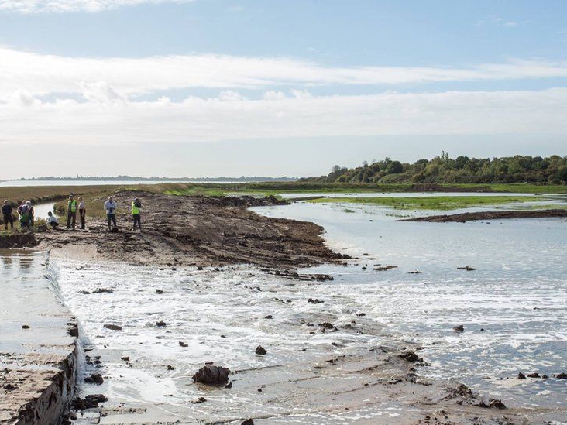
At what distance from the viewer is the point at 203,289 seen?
19.4 metres

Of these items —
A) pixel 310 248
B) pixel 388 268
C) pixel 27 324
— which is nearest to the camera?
pixel 27 324

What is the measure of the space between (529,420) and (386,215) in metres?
51.5

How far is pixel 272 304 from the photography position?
1725 cm

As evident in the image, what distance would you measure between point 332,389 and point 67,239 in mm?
21074

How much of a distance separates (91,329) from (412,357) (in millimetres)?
6789

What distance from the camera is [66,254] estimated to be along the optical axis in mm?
25740

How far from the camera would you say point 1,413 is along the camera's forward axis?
7.31m

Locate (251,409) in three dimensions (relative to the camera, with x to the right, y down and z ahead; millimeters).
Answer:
(-470, 2872, 9296)

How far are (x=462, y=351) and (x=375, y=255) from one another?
55.5 feet

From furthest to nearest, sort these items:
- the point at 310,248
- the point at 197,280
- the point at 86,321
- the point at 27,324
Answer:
the point at 310,248
the point at 197,280
the point at 86,321
the point at 27,324

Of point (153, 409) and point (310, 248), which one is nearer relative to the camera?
point (153, 409)

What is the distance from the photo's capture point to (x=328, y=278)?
22.5 meters

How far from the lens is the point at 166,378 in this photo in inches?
419

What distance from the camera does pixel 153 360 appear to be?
38.1 ft

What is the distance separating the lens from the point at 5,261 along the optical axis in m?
21.8

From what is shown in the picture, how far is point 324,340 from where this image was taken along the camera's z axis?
13445 mm

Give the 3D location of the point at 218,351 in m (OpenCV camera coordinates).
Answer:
(-1.27, 2.72, 12.46)

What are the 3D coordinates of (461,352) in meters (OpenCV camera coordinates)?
(3.58, 2.83, 12.93)

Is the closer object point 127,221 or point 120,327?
point 120,327

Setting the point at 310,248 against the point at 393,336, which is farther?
the point at 310,248

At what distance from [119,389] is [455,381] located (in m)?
5.62

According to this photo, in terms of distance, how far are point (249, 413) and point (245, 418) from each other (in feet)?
0.71
